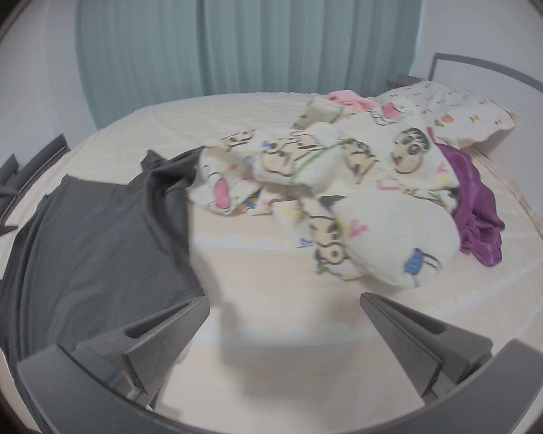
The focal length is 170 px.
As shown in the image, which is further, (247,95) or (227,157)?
(247,95)

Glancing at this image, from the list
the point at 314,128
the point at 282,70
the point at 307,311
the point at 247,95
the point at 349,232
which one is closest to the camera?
the point at 349,232

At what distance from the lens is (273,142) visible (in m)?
0.134

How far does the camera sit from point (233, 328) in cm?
10.3

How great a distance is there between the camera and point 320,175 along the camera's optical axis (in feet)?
0.378

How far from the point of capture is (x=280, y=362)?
0.286ft

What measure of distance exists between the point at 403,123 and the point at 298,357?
0.219 meters

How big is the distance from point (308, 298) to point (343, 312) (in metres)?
0.029

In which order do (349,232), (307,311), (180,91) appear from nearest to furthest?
(349,232) < (307,311) < (180,91)

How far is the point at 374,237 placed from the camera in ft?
0.264

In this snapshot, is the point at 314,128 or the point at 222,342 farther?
the point at 314,128

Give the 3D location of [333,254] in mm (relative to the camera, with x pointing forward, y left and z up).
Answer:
(110, -43, -26)

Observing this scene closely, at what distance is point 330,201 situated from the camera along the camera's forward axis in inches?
4.58

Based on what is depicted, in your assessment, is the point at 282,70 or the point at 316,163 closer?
the point at 316,163

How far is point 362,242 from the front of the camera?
8.3cm

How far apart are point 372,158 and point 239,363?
18.2 cm

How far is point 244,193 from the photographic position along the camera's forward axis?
16.5 cm

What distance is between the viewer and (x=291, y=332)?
100mm

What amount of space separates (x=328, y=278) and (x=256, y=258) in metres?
0.062

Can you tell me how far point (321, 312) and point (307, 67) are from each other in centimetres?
142.5

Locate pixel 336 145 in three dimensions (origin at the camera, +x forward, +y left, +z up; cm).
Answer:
(12.0, -5.2, 5.7)

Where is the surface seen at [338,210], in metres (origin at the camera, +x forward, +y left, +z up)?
(0.096, -0.040, 0.004)

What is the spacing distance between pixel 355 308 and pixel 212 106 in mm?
784
